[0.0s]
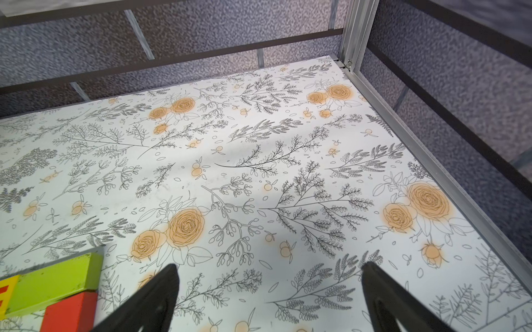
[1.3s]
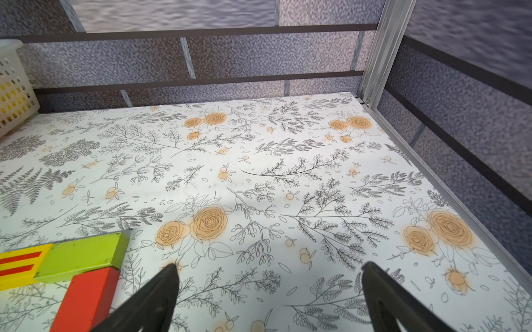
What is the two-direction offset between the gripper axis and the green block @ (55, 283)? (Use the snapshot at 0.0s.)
18.4 centimeters to the left, then 6.7 centimeters down.
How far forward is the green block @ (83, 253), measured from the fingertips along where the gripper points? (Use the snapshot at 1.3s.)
5.5 centimeters.
